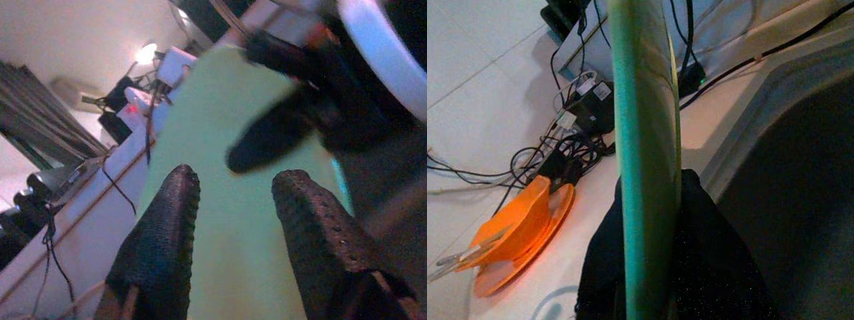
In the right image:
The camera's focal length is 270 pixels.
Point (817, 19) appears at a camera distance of 323 millimetres.
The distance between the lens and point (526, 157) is 778 millimetres.
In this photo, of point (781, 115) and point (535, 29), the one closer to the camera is point (781, 115).
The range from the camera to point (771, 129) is 271 millimetres.
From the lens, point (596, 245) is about 68 millimetres away.
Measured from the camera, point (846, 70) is 248 millimetres away.
